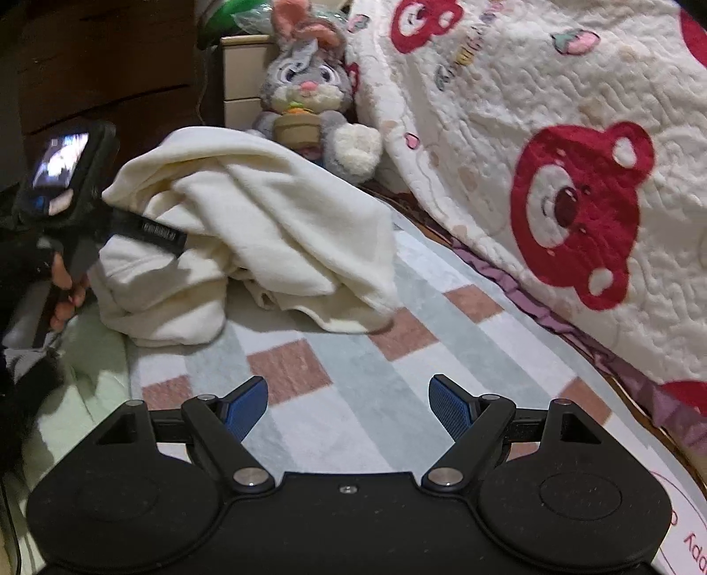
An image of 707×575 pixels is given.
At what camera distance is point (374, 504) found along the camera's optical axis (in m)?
0.051

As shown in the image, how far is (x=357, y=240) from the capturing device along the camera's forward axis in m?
0.354

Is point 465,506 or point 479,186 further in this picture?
point 479,186

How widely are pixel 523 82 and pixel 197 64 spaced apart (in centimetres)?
51.7

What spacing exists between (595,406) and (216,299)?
0.458m

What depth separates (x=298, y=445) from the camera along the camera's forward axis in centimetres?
26.1

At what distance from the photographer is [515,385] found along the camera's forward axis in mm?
323

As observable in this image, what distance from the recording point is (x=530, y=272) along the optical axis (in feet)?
1.419

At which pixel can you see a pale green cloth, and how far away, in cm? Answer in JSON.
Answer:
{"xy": [97, 354], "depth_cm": 29.6}

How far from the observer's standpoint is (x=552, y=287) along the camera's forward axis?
398 mm

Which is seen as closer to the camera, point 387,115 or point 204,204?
point 204,204

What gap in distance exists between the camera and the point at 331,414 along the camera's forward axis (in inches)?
11.34

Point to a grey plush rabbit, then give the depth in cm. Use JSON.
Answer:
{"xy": [309, 102], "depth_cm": 56.8}

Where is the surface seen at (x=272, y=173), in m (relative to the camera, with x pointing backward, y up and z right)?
(-0.315, 0.138, -0.075)

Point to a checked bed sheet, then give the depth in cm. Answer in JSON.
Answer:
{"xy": [354, 381], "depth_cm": 31.9}

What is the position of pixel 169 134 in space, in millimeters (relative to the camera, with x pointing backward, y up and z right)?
(-457, 300, -304)

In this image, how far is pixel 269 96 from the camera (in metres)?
0.583

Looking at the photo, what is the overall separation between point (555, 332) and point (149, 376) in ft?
1.669

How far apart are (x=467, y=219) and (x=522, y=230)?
0.392ft
